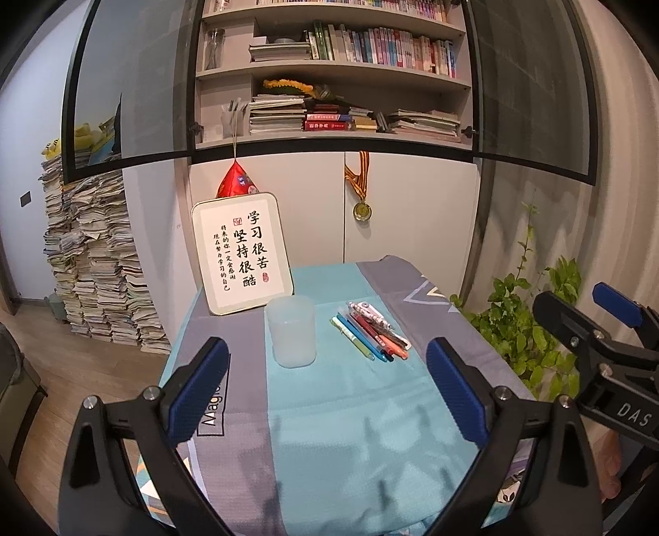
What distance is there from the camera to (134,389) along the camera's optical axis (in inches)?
30.33

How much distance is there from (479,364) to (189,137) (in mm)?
969

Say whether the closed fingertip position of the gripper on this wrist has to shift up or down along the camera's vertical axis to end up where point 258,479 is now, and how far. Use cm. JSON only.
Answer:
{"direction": "down", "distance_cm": 20.2}

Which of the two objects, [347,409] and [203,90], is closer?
[347,409]

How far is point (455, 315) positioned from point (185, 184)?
2.818 feet

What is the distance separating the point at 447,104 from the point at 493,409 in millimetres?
1173

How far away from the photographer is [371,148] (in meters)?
0.749

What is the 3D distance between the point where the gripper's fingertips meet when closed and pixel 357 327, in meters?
0.327

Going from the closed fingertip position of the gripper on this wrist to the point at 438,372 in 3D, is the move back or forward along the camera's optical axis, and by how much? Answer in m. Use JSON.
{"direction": "back", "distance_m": 0.035}

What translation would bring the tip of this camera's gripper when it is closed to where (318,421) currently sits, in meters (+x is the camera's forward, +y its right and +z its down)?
(0.154, -0.015, 0.162)

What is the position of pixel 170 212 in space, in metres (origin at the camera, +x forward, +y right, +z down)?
(0.681, -0.516, -0.182)

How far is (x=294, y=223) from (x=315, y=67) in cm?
55.0

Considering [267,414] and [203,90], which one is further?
[203,90]

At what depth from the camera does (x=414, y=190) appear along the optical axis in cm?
80.5

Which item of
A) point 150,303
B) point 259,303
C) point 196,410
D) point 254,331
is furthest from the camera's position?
point 150,303

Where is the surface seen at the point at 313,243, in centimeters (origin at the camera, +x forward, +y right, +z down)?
(85.3, -5.9, -8.7)

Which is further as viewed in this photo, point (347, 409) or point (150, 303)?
point (150, 303)

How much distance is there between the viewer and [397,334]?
17.37 inches

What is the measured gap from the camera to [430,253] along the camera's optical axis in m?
0.918

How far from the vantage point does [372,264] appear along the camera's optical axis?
706 mm

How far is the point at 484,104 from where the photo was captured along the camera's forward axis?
65.4 centimetres

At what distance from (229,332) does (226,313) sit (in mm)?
61

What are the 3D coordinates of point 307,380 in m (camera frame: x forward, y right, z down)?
(0.350, -0.034, 0.166)

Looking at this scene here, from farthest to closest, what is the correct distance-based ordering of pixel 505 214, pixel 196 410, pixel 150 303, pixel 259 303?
pixel 150 303
pixel 505 214
pixel 259 303
pixel 196 410

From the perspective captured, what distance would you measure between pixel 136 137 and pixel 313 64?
61.9cm

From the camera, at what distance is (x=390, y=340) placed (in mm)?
411

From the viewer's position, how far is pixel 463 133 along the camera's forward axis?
2.600 feet
